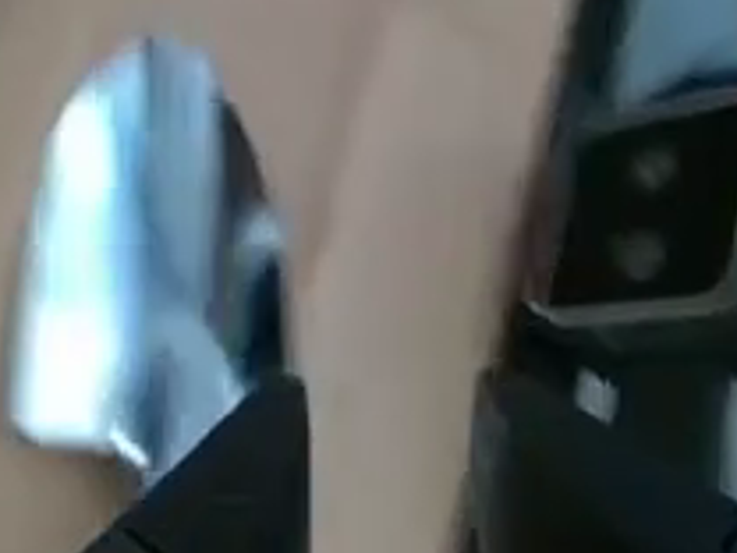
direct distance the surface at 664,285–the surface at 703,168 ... 22 mm
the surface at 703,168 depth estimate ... 203 mm
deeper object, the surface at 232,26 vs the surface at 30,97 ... the surface at 232,26
